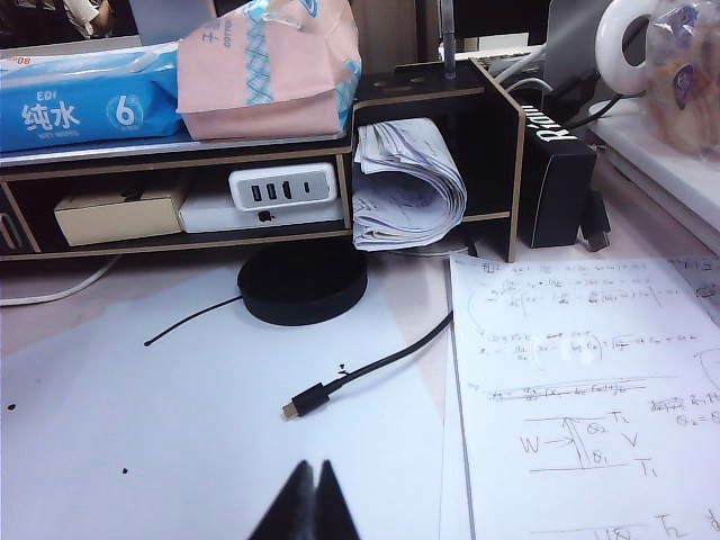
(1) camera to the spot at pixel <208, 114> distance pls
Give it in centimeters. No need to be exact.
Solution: Depth: 33 centimeters.
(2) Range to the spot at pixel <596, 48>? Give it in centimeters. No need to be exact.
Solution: It's about 45 centimeters away.
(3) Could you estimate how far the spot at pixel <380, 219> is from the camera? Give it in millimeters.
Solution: It's roughly 354 millimeters from the lens.
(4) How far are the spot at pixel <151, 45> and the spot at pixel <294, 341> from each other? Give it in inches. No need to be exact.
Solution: Close to 13 inches.
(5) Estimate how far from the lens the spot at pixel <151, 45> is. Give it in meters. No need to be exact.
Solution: Roughly 0.47 meters.
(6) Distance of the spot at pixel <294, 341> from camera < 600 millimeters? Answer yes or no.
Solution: Yes.
